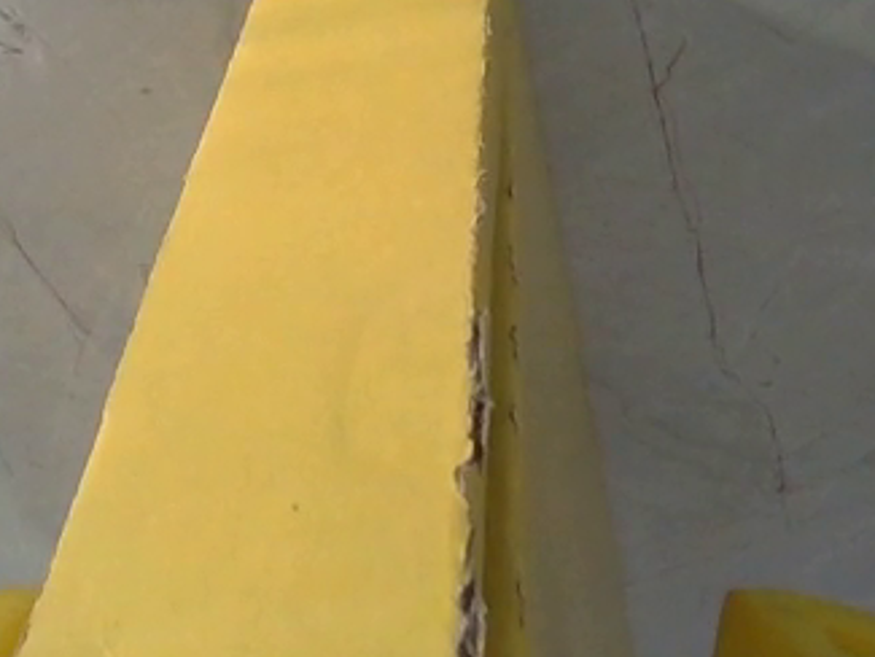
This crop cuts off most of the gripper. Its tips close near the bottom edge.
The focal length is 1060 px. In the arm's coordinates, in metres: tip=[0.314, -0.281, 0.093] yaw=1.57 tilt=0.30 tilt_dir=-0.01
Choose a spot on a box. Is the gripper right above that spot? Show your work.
Box: pixel (316, 483)
Spot straight below the gripper: (385, 131)
Error right in the image: about -0.005 m
Error up in the image: about 0.029 m (measured parallel to the ground, though from here the point appears below the landing spot)
Image right, in the arm's axes = (cos(yaw), sin(yaw)) = (cos(1.57), sin(1.57)) = (0.001, 1.000)
Image up, in the arm's axes = (-sin(yaw), cos(yaw)) = (-1.000, 0.001)
Move = error right * image right + error up * image up = -0.005 * (0.001, 1.000) + 0.029 * (-1.000, 0.001) = (-0.029, -0.005) m
Target = tip + move = (0.314, -0.281) + (-0.029, -0.005) = (0.285, -0.286) m
Distance to move = sqrt((-0.029)^2 + (-0.005)^2) = 0.029 m
Lined up (within 0.02 m)? 0.029 >= 0.02, so no
